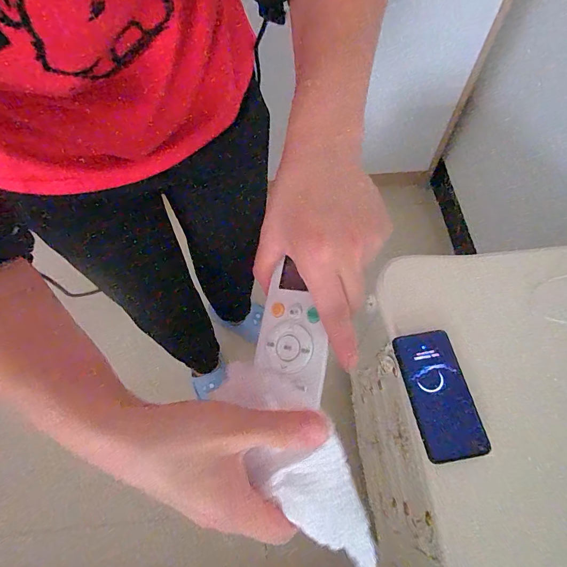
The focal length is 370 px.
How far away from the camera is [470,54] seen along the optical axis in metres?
0.707

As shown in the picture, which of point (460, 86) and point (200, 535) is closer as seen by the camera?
point (200, 535)

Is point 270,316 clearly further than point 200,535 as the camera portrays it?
No

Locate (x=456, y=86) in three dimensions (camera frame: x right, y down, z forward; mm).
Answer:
(352, -401, 746)

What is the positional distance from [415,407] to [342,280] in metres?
0.285

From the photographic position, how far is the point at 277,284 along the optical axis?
0.247m

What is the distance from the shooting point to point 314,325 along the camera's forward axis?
9.03 inches

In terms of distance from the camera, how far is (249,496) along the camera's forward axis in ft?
0.649

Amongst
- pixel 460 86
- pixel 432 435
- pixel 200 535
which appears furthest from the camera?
pixel 460 86

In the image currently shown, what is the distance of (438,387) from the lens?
42.6 cm

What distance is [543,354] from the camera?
1.585 ft

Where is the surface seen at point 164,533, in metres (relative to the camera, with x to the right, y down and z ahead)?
(-0.219, 0.461, 0.678)

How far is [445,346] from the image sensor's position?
44.9 cm

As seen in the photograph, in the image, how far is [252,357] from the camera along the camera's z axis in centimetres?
24.4

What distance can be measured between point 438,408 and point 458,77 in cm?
64.5

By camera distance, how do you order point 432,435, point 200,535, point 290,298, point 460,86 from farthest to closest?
point 460,86
point 200,535
point 432,435
point 290,298

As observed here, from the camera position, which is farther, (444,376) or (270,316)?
(444,376)

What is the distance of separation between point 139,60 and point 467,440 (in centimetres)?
49.3

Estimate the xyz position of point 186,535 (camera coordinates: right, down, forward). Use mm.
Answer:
(-179, 464, 676)

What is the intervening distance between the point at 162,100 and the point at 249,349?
237mm

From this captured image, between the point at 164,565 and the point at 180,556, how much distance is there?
0.092 feet

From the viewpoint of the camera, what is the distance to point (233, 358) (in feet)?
0.817

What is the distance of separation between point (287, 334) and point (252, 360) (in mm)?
31
